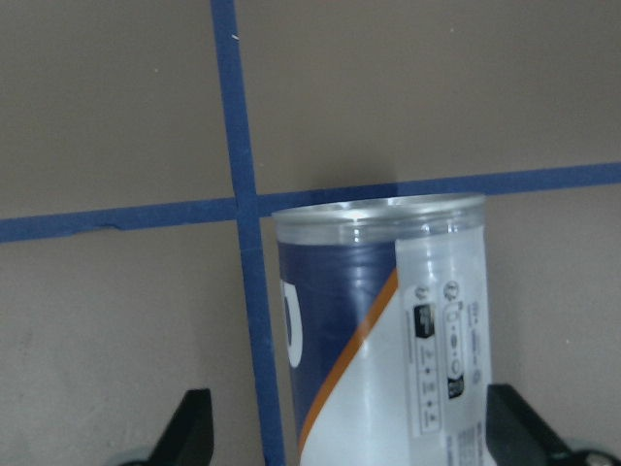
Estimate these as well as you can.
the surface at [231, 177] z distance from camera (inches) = 7.7
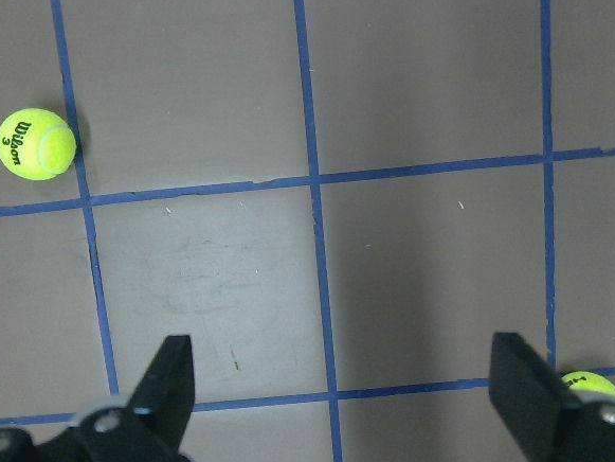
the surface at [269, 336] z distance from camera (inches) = 21.0
